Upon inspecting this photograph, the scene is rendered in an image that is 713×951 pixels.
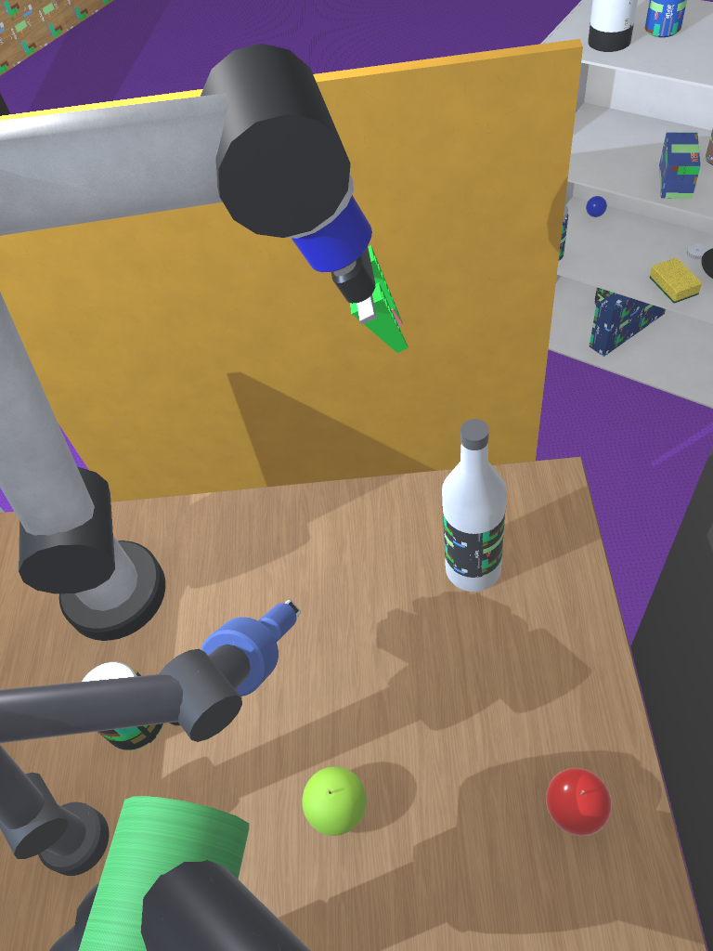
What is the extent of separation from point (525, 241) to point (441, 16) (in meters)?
2.918

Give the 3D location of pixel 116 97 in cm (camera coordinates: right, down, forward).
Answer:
(-105.6, -166.5, 349.2)

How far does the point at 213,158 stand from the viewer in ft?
2.064

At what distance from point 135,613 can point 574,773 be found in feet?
1.933

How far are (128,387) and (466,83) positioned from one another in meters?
0.788

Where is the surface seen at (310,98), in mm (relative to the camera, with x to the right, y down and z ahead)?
(-36, -299, 630)

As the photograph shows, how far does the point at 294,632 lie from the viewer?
41.87 inches

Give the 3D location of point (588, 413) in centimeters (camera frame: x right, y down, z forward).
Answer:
(63.7, -17.0, 218.1)

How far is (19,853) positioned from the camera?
0.804 meters

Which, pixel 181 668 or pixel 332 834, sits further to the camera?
pixel 332 834

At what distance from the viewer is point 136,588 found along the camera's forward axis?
1091 mm

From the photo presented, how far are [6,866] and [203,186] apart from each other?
2.637 ft

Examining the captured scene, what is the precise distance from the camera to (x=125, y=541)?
3.735 feet

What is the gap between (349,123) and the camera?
105.7 cm

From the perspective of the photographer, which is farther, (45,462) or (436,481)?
(436,481)

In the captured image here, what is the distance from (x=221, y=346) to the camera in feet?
4.528

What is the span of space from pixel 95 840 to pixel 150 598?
305 millimetres

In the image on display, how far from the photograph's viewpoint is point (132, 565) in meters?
1.094

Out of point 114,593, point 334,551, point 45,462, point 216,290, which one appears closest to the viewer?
point 45,462

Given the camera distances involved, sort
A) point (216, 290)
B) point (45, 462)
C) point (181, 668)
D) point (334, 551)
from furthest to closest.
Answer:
point (216, 290), point (334, 551), point (45, 462), point (181, 668)

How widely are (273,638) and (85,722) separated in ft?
0.694

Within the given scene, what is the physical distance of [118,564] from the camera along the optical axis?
3.404ft

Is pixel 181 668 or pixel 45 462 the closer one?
pixel 181 668
